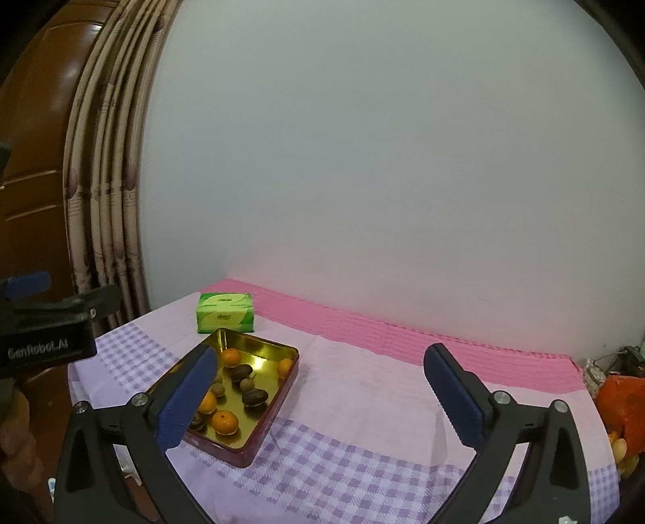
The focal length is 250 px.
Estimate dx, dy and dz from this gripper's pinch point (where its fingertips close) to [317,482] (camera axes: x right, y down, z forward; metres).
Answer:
(-0.006, 0.221, 0.100)

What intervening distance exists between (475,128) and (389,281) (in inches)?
17.76

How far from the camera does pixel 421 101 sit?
17.90 inches

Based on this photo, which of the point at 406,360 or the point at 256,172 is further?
the point at 256,172

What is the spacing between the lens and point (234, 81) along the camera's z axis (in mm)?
613

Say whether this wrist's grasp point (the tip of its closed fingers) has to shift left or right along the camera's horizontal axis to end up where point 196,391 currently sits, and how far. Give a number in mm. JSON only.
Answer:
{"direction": "left", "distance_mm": 50}

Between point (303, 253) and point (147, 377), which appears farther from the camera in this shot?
point (303, 253)

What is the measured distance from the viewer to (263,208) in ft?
2.295

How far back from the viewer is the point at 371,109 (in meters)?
0.507

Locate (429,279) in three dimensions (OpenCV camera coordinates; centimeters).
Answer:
(26.5, 1.1, 57.3)

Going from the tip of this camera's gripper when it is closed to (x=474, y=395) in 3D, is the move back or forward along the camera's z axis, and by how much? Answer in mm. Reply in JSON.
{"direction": "back", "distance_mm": 63}

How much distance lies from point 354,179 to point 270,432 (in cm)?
56.0

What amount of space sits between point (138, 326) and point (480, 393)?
64.9 cm

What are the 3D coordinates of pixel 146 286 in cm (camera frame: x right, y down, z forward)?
(-94.5, 6.6, 110.8)

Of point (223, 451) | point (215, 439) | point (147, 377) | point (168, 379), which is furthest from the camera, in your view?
point (147, 377)

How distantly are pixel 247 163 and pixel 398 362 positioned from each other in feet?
2.226

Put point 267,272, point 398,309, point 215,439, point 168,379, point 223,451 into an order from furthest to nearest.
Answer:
point 267,272, point 398,309, point 215,439, point 223,451, point 168,379

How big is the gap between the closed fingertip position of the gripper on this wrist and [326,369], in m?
0.353

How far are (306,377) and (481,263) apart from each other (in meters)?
0.473

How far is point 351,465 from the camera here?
257 millimetres

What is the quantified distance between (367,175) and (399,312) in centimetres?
36.0

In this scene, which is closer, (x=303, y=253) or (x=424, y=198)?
(x=424, y=198)

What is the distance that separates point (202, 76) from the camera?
0.648m

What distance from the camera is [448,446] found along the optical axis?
0.268m

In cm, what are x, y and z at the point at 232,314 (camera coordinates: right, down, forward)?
(-19.3, 8.7, 51.2)

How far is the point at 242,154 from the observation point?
67.5 centimetres

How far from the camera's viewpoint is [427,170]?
1.655 ft
